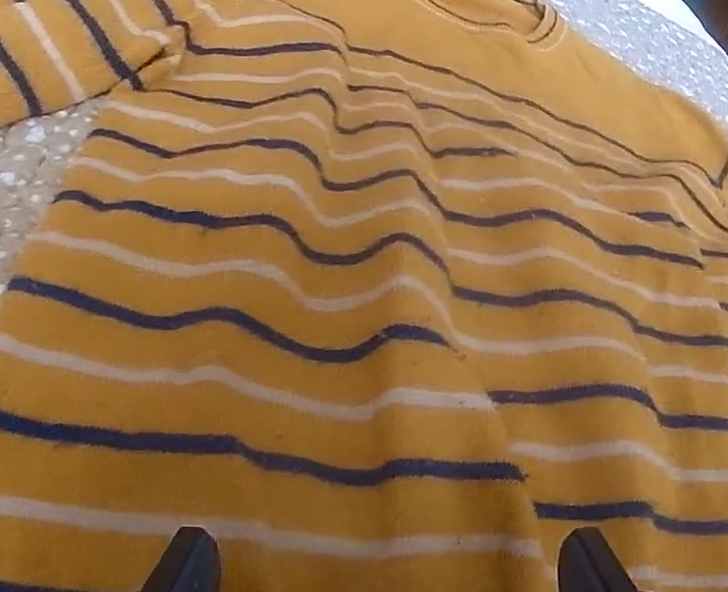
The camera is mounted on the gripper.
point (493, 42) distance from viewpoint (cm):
37
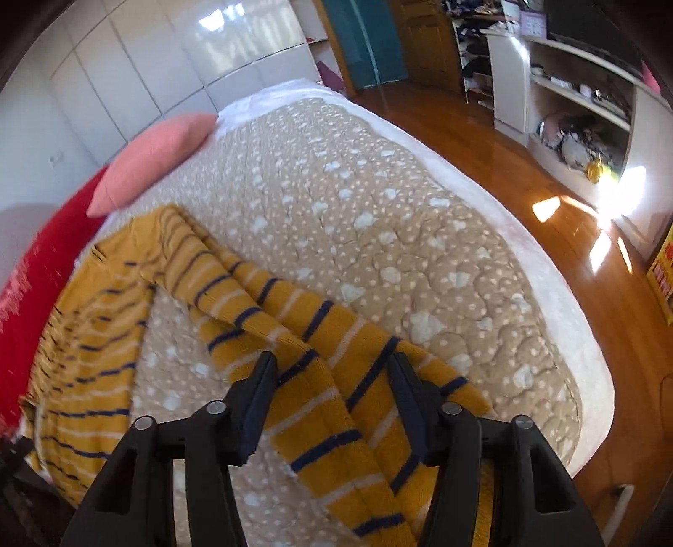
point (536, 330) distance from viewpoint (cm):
10
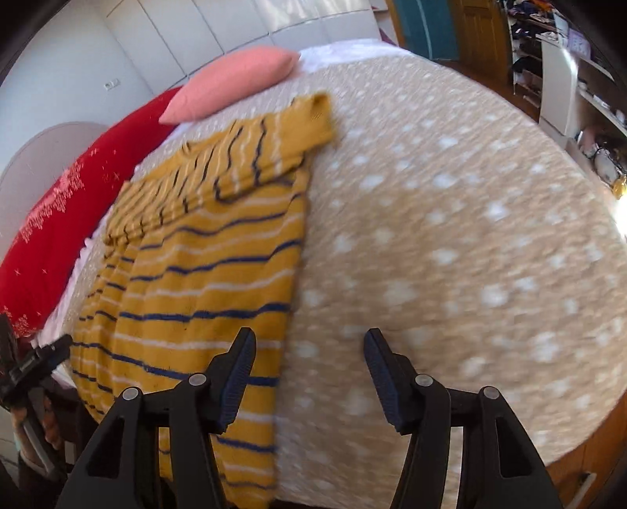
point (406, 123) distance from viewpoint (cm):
21
